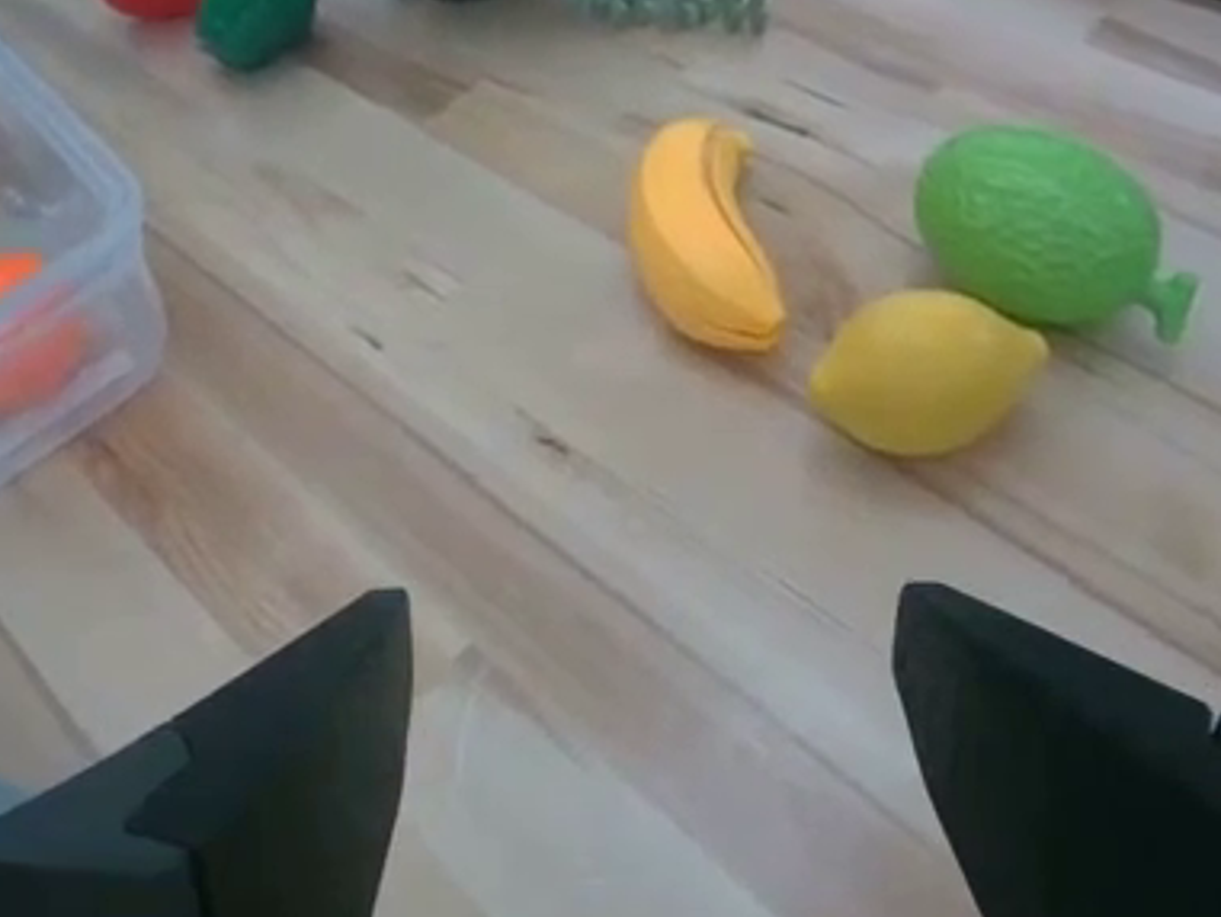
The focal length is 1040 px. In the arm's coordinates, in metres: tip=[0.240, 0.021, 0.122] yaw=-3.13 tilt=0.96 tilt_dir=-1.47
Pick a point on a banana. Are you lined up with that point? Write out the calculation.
Banana: pixel (700, 229)
Spot straight below the gripper: (691, 898)
Offset right in the picture ~ 0.014 m
Offset up in the picture ~ 0.178 m
Picture right, in the arm's axes = (cos(yaw), sin(yaw)) = (cos(-3.13), sin(-3.13)) = (-1.000, -0.012)
Picture up, in the arm's axes = (-sin(yaw), cos(yaw)) = (0.012, -1.000)
Move = offset right * picture right + offset up * picture up = 0.014 * (-1.000, -0.012) + 0.178 * (0.012, -1.000) = (-0.012, -0.178) m
Target = tip + move = (0.240, 0.021) + (-0.012, -0.178) = (0.228, -0.157) m
Length of the move = sqrt((-0.012)**2 + (-0.178)**2) = 0.178 m
Lined up (within 0.02 m)? 0.178 >= 0.02, so no
